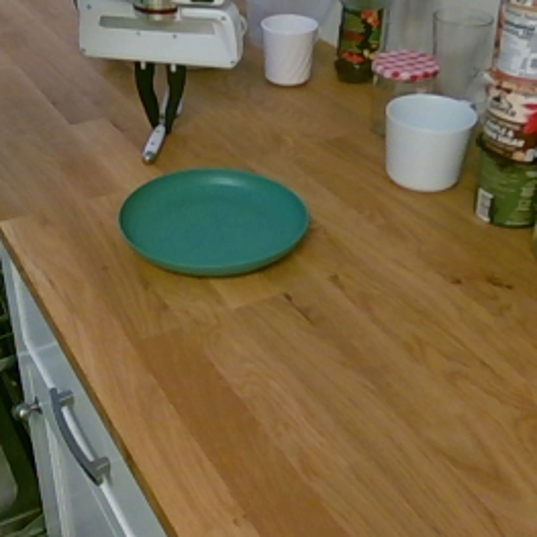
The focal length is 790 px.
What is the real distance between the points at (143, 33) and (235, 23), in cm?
11.3
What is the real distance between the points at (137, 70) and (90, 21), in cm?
8.1
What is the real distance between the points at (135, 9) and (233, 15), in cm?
11.6
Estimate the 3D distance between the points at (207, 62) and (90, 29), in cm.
14.9
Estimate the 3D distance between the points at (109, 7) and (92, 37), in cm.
4.6
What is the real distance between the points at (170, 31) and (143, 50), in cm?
4.2
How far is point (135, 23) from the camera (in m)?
0.94
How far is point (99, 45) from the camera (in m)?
0.97
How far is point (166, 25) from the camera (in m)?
0.94
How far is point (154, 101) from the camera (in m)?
1.00
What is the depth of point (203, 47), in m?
0.94
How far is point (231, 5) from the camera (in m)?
0.92
